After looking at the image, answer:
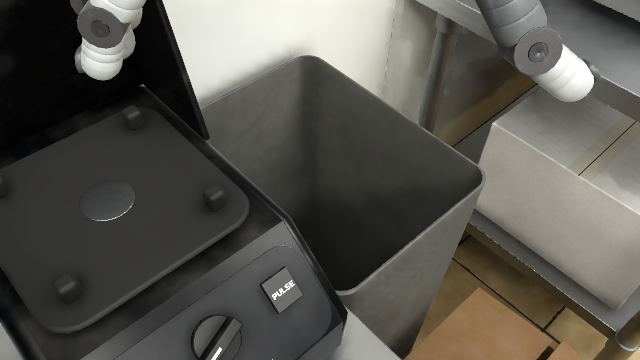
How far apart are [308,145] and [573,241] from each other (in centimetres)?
58.8

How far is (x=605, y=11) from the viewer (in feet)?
3.046

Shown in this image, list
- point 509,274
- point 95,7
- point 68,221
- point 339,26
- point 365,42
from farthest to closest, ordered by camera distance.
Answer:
point 509,274 → point 365,42 → point 339,26 → point 68,221 → point 95,7

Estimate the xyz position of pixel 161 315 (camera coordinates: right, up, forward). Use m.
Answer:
(-0.104, -0.089, 0.371)

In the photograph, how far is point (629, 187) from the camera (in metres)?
1.064

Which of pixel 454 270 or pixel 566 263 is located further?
pixel 454 270

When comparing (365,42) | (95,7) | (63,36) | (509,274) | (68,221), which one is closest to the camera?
(95,7)

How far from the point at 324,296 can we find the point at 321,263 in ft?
2.822

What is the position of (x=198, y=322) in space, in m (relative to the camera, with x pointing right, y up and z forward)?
(-0.082, -0.096, 0.380)

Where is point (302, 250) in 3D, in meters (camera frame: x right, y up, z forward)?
(-0.013, -0.053, 0.425)

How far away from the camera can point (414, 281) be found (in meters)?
0.795

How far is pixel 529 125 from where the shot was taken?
1170 millimetres

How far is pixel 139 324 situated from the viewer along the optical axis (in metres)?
0.364

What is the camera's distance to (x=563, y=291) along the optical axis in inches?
47.63

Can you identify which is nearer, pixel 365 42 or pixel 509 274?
pixel 365 42

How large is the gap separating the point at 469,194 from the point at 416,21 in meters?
0.530

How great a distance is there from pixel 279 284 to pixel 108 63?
24.8cm

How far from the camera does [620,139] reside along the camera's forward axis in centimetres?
115.1

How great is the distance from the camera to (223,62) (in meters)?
0.832

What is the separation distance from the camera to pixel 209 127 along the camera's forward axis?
2.824ft

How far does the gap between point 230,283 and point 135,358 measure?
3.03 inches

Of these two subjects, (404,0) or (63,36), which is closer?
(63,36)

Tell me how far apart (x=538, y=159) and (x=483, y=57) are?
0.444m
